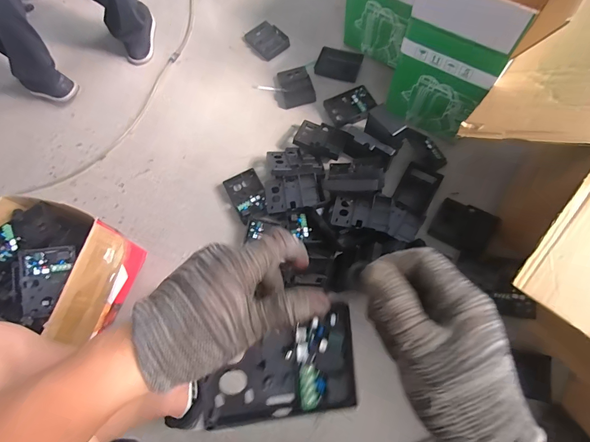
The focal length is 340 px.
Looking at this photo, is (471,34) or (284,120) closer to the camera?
(471,34)

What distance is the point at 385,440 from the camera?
0.643 meters

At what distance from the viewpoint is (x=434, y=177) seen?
84.2cm

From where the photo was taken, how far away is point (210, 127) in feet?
3.094

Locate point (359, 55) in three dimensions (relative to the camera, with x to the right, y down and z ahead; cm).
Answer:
(18.6, -47.3, 98.1)

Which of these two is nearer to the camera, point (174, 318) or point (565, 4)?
point (174, 318)

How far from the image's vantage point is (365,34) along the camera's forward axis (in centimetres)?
92.3

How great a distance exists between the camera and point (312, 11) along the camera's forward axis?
1136 mm

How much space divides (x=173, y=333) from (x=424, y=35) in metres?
0.707

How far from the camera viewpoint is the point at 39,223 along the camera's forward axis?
0.676 m

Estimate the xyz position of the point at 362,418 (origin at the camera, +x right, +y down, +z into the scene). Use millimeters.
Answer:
(130, 383, 664)

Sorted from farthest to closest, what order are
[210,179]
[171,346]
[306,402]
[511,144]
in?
1. [210,179]
2. [511,144]
3. [306,402]
4. [171,346]

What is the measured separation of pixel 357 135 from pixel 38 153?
0.855m

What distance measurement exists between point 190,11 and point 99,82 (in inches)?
14.30

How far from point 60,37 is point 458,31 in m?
1.251

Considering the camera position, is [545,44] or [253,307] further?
[545,44]

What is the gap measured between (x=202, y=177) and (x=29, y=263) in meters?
0.407

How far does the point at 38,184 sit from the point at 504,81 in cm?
111.8

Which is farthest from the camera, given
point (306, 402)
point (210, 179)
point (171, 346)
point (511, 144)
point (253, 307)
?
point (210, 179)

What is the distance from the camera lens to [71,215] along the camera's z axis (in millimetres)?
713

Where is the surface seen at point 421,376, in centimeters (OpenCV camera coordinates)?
(7.6, 9.4, 20.6)

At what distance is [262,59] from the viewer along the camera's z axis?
3.253ft

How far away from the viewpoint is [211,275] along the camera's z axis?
0.239 meters
